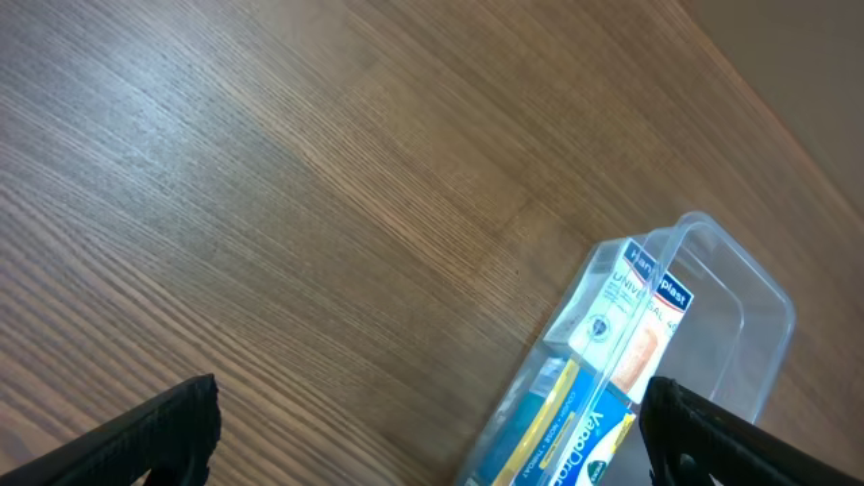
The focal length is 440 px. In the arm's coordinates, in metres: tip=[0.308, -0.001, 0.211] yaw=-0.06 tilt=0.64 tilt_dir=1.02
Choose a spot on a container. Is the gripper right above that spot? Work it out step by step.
Container: pixel (712, 330)
Where the gripper would land: (323, 321)
Gap right in the picture ≈ 0.378 m
Gap up in the picture ≈ -0.014 m
Picture right, in the arm's axes = (cos(yaw), sin(yaw)) = (cos(-0.06), sin(-0.06)) = (0.998, -0.060)
Picture up, in the arm's axes = (-sin(yaw), cos(yaw)) = (0.060, 0.998)
Move = gap right × picture right + gap up × picture up = 0.378 × (0.998, -0.060) + (-0.014) × (0.060, 0.998) = (0.376, -0.037) m
Goal = tip + move = (0.308, -0.001) + (0.376, -0.037) = (0.684, -0.038) m
Length of the move = √(0.376² + (-0.037)²) = 0.378 m
Lined up (within 0.02 m)? 0.378 ≥ 0.02, so no
